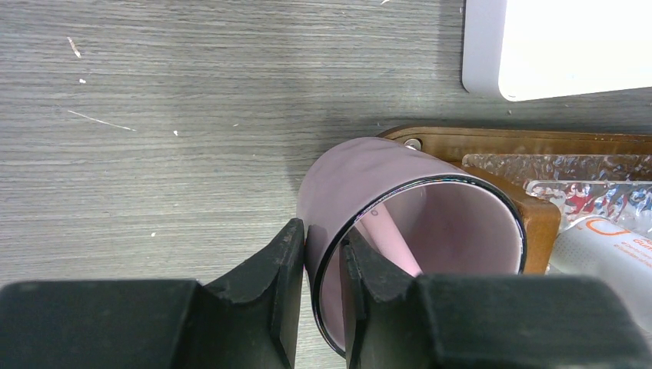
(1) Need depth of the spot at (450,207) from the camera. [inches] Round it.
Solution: 6 in
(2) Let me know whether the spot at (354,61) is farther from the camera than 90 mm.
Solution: yes
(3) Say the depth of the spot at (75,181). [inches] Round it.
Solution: 8 in
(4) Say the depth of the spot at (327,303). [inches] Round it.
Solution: 5 in
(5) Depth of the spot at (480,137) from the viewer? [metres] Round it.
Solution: 0.21 m
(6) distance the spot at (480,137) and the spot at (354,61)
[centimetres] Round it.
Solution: 9 cm
